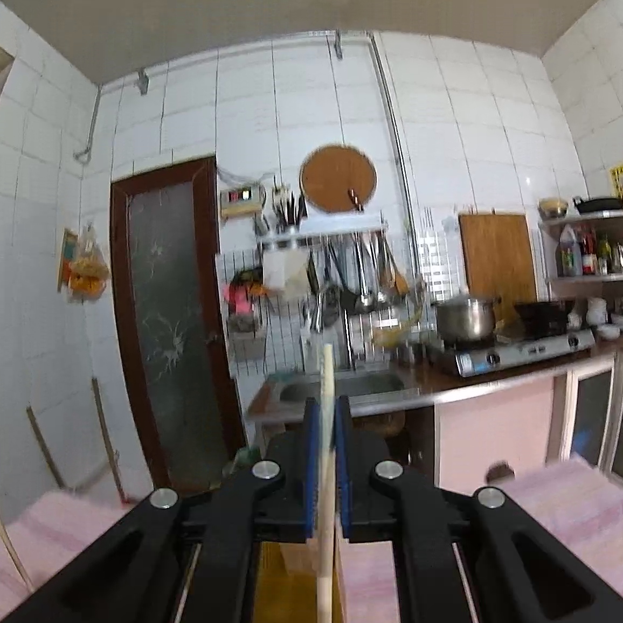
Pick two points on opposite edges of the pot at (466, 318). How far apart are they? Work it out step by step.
Actual size: about 17.8 cm
Opposite edges: (466, 293), (466, 341)
Apparent size = 341 - 293 = 48 px
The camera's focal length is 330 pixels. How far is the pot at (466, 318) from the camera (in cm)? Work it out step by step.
Distance = focal length * actual size / apparent size = 330 * 17.8 / 48 = 122.4 cm
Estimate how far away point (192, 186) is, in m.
1.51
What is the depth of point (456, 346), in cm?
120.7
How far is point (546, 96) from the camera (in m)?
1.51
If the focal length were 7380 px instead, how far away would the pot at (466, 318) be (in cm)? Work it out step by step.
Distance = focal length * actual size / apparent size = 7380 * 17.8 / 48 = 2736.8 cm
